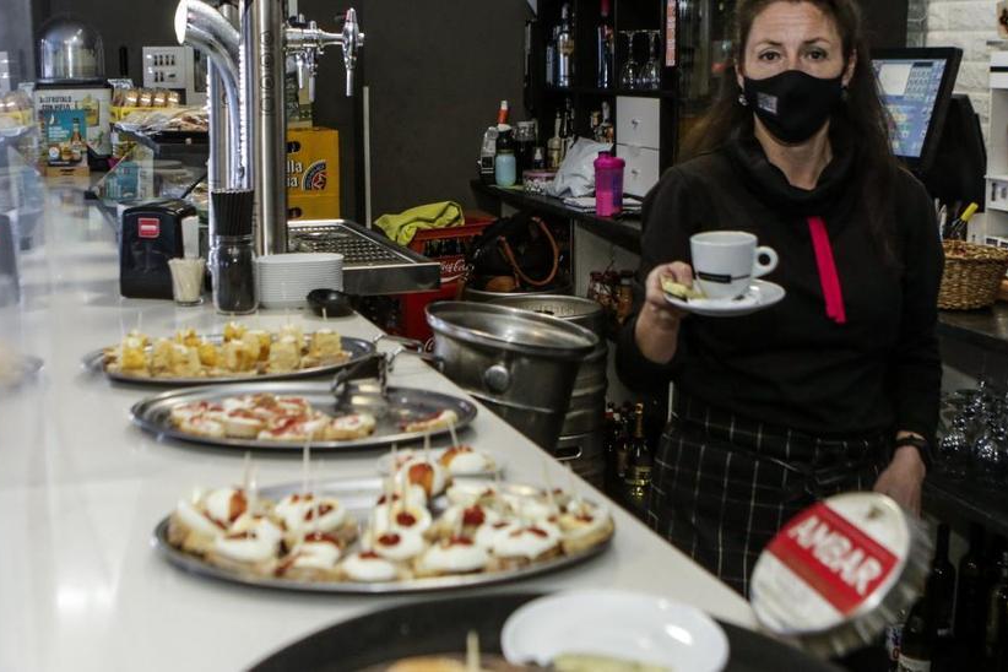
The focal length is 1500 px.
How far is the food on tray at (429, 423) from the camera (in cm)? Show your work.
Endpoints: (403, 426), (457, 422)
Physical span ≈ 7.1 cm
Apparent span = √((457 − 403)² + (426 − 422)²) = 54 px
Depth = focal length × physical span ÷ apparent span = 1500 × 7.1 ÷ 54 = 197.2 cm
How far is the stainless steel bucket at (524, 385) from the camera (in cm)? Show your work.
Endpoints: (425, 318), (576, 383)
Physical span ≈ 25.4 cm
Apparent span = √((576 − 425)² + (383 − 318)²) = 164 px
Depth = focal length × physical span ÷ apparent span = 1500 × 25.4 ÷ 164 = 232.3 cm
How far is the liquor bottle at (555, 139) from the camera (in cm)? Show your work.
Endpoints: (564, 110), (547, 168)
Physical span ≈ 26.2 cm
Apparent span = √((564 − 547)² + (168 − 110)²) = 60 px
Depth = focal length × physical span ÷ apparent span = 1500 × 26.2 ÷ 60 = 655.0 cm
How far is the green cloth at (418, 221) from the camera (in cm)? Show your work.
Endpoints: (377, 229), (462, 207)
Physical span ≈ 37.9 cm
Apparent span = √((462 − 377)² + (229 − 207)²) = 88 px
Depth = focal length × physical span ÷ apparent span = 1500 × 37.9 ÷ 88 = 646.0 cm
